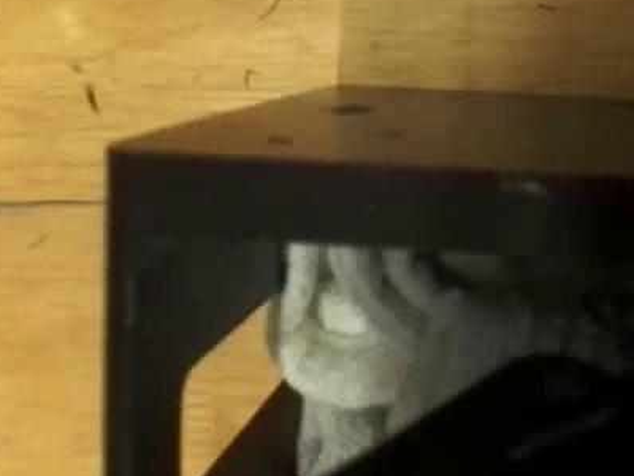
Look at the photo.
Given point (x=178, y=49) and point (x=582, y=232), the farther one from the lens is point (x=178, y=49).
Relative to the camera, point (x=276, y=70) sits at a depth of 271 mm.
The distance between the camera and point (x=598, y=23) comes out to 251 mm.
Straight-line distance, point (x=582, y=232) to point (x=547, y=432): 20 mm.
The z-distance from the camera to point (x=170, y=49) is 275 mm.
As far as I can tell, point (x=547, y=432) is 112 mm from the camera.
